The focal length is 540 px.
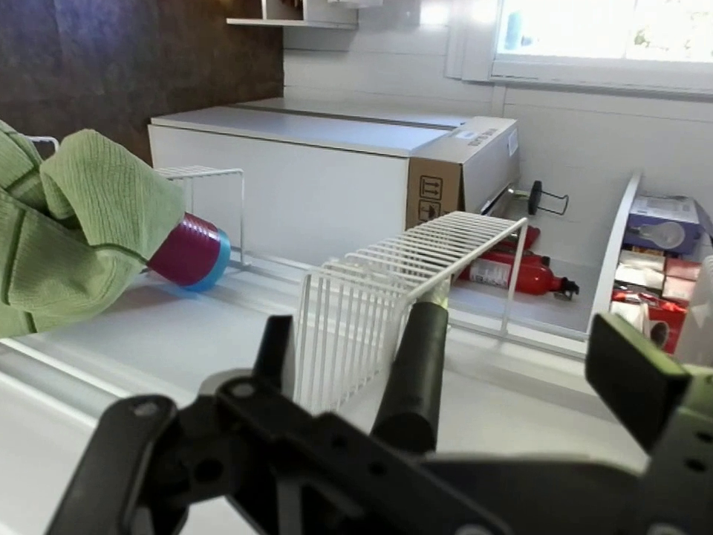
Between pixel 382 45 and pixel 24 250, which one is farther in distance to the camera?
pixel 382 45

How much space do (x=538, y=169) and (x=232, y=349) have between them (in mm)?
1308

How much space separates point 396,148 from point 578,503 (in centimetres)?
103.9

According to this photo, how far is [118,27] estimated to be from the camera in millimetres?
1255

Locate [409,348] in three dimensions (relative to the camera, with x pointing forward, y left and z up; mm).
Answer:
(235, -23, -35)

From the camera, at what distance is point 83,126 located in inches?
48.18

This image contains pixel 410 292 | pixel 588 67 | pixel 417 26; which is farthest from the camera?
pixel 417 26

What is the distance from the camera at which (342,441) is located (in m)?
0.091

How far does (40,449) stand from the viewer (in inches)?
11.62

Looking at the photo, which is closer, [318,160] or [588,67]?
[318,160]

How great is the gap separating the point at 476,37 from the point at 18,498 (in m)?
1.548

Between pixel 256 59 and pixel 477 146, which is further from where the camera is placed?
pixel 256 59

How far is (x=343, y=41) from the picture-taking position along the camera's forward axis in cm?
171.2

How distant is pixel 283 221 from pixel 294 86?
2.522ft

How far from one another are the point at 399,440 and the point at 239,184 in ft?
3.734

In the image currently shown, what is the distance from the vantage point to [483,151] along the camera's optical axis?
1136 millimetres

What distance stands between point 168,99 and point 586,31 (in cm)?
109.7

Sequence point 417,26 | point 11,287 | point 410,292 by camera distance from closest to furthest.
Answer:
1. point 410,292
2. point 11,287
3. point 417,26

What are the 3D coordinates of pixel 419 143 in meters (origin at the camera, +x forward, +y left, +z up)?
(1.142, -0.130, 0.258)

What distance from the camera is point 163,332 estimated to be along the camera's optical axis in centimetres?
45.6

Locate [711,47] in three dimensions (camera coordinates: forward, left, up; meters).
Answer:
(1.320, -0.839, 0.521)

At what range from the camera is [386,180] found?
43.19 inches

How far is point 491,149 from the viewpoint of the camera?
1.180 m
